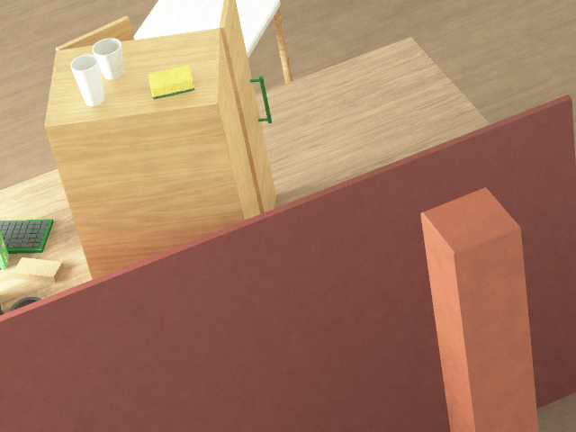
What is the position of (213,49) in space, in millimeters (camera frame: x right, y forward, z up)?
(-178, 4061, 397)

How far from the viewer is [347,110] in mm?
4978

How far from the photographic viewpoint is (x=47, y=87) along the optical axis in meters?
6.476

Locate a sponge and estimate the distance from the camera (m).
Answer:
[171,82], 3.931 m

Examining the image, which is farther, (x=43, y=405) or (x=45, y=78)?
(x=45, y=78)

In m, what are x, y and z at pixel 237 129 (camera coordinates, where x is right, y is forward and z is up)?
(-0.126, 4.221, 0.216)

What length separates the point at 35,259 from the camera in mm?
4644

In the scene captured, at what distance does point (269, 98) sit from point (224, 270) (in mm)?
1095

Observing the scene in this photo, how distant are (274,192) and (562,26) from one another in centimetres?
197.3

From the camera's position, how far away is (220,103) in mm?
3936

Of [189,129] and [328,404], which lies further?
[328,404]

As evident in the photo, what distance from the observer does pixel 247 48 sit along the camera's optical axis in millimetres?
5653

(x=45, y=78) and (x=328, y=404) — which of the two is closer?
(x=328, y=404)

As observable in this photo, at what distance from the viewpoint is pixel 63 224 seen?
4779mm

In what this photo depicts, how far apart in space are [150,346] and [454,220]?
38.73 inches

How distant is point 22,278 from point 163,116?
0.924 metres

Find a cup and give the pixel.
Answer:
(88, 78)

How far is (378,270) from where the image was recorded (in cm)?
430.5

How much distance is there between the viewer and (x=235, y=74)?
4.233 metres
